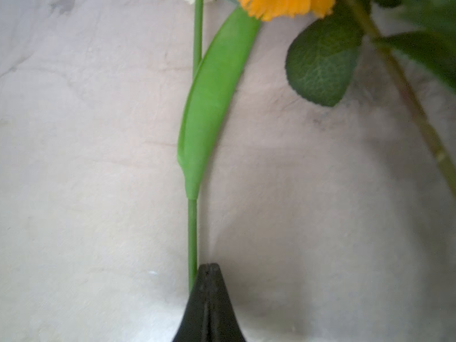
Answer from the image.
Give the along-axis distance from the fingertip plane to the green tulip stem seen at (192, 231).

Approximately 1.6 centimeters

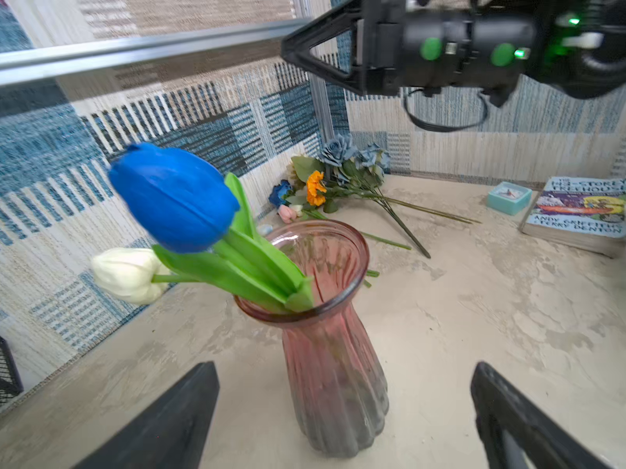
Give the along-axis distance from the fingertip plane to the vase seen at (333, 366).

Approximately 8.0 centimeters

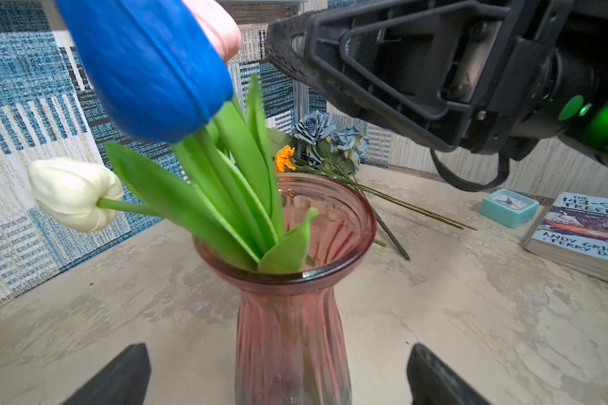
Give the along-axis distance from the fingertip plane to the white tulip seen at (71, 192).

Approximately 5.7 centimeters

